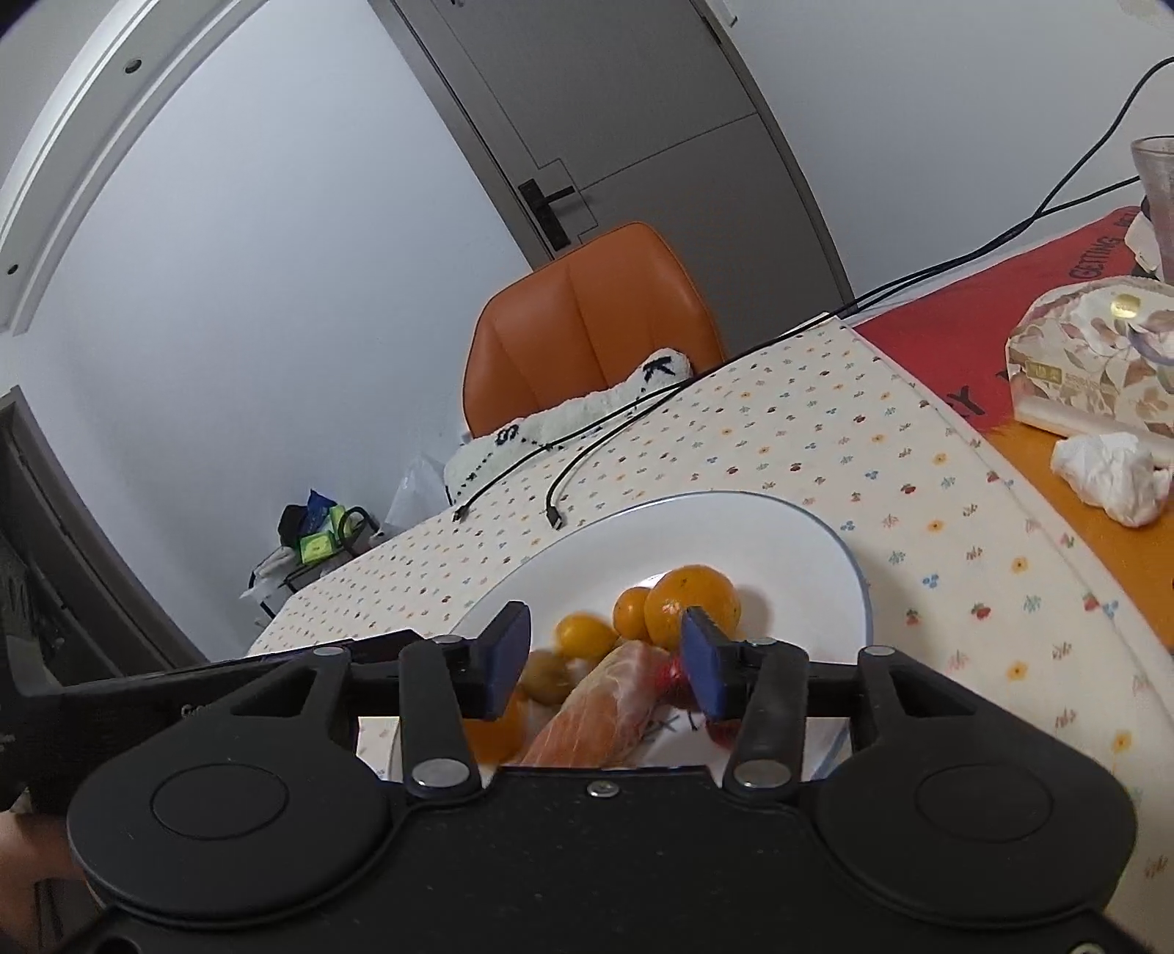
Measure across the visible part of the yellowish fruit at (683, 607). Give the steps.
Real size: about 3.8 cm
Endpoints: (645, 615), (737, 596)
Size in the image = sqrt((737 - 645)^2 + (615 - 596)^2) = 94 px
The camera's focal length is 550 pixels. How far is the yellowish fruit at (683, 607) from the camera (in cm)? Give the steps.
Distance = focal length * real size / size in the image = 550 * 3.8 / 94 = 22.2 cm
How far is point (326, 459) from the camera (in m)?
1.87
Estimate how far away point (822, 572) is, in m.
0.19
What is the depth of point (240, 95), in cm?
122.8
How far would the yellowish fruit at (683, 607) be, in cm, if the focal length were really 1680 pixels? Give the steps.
Distance = focal length * real size / size in the image = 1680 * 3.8 / 94 = 67.9 cm
